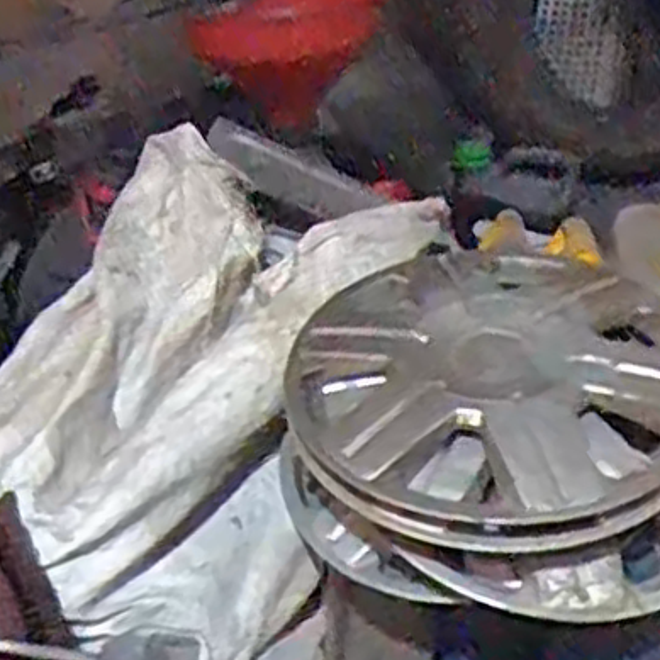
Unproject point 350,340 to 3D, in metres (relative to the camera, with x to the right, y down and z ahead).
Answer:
(0.017, 0.009, 0.896)

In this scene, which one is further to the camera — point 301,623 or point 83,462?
point 301,623

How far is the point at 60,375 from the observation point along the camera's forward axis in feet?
3.040

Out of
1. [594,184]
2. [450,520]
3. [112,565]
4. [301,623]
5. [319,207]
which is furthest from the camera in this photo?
[594,184]

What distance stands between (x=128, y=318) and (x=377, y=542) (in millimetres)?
307

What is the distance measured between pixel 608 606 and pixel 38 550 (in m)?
0.445

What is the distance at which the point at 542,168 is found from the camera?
1.514 m

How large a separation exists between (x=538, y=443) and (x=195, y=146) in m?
0.466

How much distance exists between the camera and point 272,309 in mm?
994

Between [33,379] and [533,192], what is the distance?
2.825 ft

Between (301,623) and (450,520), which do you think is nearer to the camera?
(450,520)

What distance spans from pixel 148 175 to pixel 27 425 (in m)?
0.273

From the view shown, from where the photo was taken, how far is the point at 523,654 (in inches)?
39.77

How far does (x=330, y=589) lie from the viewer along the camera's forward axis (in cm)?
101.8

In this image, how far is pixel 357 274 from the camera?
1.006m

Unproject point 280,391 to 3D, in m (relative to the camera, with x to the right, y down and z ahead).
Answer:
(-0.043, 0.054, 0.912)

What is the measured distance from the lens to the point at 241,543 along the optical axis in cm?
96.5

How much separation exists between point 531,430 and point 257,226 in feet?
1.177

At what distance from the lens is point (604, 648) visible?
39.26 inches

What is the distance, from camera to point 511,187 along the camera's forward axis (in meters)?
1.518

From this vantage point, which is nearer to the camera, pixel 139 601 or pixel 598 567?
pixel 598 567

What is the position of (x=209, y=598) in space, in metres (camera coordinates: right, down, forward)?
(-0.109, 0.241, 0.933)

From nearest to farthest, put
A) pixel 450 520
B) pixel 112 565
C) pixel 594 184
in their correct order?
pixel 450 520 → pixel 112 565 → pixel 594 184
